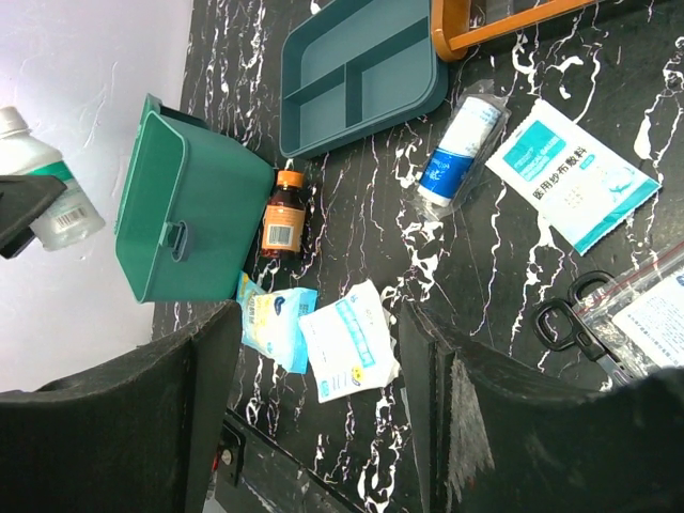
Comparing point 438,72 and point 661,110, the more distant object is point 438,72.
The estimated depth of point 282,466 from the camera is 48.8 cm.
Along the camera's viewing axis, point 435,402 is 9.8 cm out.
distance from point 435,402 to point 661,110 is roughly 26.1 cm
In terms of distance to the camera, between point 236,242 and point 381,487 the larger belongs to point 236,242.
